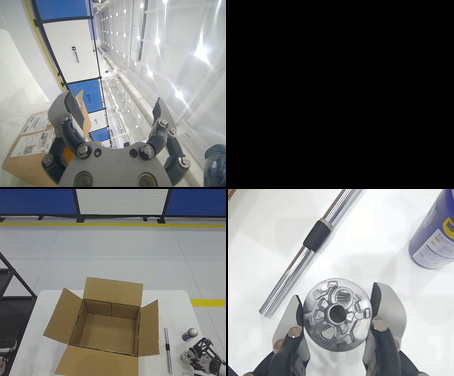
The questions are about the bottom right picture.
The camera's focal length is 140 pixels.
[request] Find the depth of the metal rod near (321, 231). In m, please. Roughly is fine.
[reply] 0.17 m
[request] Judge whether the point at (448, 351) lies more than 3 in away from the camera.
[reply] Yes
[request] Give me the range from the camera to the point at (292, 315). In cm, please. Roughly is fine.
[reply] 10 cm
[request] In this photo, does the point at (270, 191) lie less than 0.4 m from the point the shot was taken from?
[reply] Yes
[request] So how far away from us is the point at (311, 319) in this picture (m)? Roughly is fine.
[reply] 0.11 m
